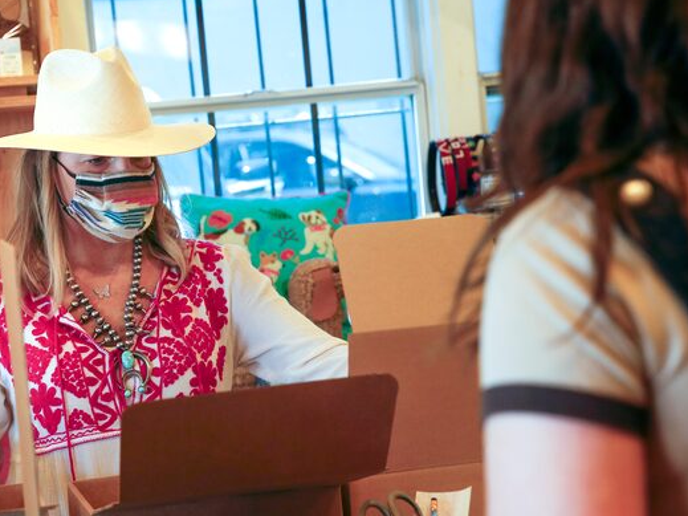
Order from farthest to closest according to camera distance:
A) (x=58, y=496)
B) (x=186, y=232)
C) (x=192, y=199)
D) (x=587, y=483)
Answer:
1. (x=192, y=199)
2. (x=186, y=232)
3. (x=58, y=496)
4. (x=587, y=483)

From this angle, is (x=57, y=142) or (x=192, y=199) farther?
(x=192, y=199)

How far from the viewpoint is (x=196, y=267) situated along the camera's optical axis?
7.30 feet

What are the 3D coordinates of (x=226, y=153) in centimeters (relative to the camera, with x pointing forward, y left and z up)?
(375, 37, 33)

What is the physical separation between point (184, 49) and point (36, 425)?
1.90 m

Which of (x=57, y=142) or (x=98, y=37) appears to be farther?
(x=98, y=37)

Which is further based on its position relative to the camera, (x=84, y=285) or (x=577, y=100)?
(x=84, y=285)

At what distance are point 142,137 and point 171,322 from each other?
0.35 m

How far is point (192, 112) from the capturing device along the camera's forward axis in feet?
12.2

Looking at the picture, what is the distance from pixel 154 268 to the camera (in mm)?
2197

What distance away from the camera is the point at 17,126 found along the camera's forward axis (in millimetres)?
3198

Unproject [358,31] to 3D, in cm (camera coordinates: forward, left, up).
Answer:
(389, -5, 73)

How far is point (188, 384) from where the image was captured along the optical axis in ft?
6.96

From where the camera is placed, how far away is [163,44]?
3690 millimetres

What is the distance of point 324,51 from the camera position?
3.85 metres

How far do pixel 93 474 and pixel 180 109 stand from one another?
6.04 feet

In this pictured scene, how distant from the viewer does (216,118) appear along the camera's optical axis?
375 cm

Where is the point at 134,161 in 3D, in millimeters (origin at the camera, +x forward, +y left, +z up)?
(2159, 380, 176)

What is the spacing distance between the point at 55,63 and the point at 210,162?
1.51 m

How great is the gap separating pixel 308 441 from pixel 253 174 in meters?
2.51

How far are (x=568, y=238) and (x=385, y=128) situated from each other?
3.29 metres

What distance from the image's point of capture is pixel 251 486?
1.33m

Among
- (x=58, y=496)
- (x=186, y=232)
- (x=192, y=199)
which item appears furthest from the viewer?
(x=192, y=199)
